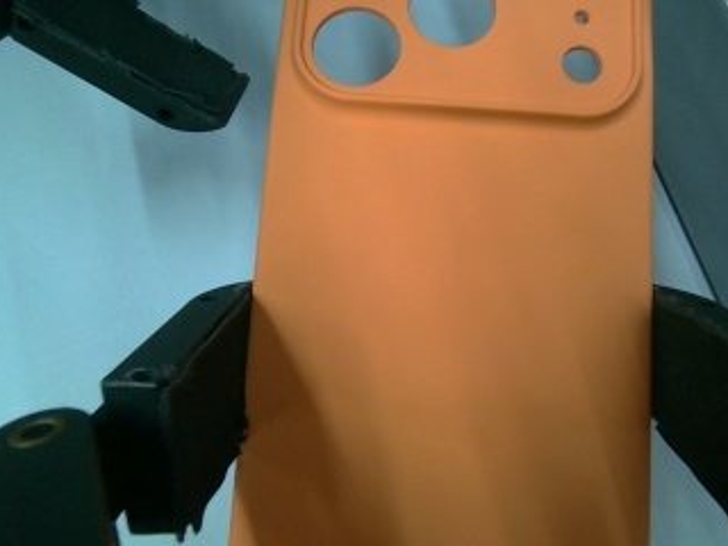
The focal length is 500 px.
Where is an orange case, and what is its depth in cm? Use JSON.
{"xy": [449, 360], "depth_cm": 8.0}
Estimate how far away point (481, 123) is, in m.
0.08
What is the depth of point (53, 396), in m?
0.14
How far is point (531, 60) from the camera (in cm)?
8.3
